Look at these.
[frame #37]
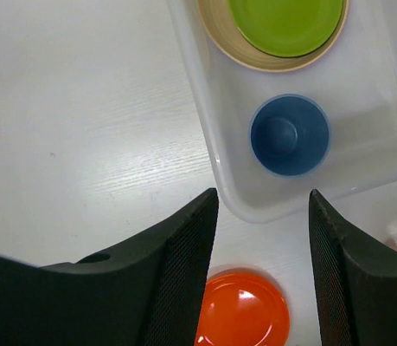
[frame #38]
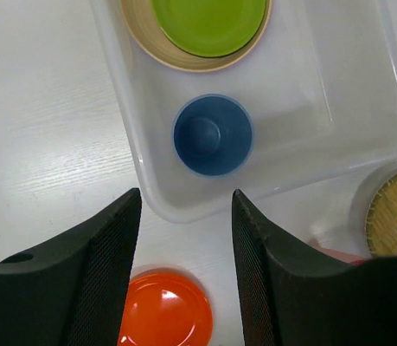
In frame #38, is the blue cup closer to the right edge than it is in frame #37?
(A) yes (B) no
(B) no
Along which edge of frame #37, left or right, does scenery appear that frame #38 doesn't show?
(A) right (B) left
(B) left
